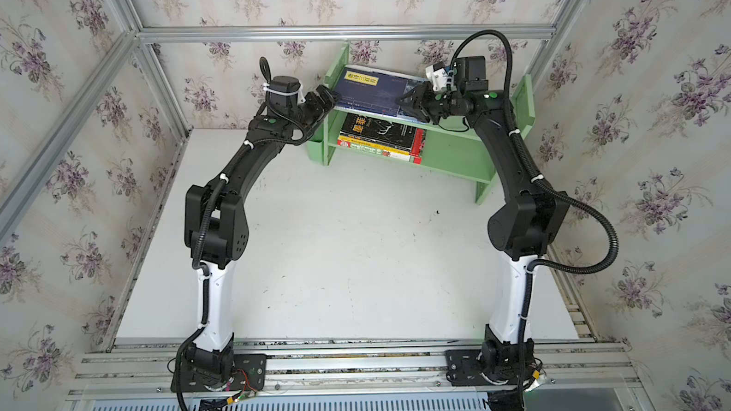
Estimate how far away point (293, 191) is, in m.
1.069
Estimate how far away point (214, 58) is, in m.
1.097
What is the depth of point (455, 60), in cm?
73.0
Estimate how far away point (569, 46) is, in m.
0.967
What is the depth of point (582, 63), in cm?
92.3
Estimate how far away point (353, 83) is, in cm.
94.3
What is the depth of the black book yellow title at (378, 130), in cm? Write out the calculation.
True size: about 21.7 cm
Edges: (341, 123), (415, 137)
Size in the image = sqrt((415 - 341)^2 + (137 - 123)^2) = 75 px
Focal length: about 340 px
Depth = focal length * true size / size in the image = 340 * 21.7 / 75 = 98.4 cm
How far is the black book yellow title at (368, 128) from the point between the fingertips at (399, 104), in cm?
14.2
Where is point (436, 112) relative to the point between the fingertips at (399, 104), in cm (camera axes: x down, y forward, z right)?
3.7, -9.5, 7.0
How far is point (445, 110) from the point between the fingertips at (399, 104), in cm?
14.7
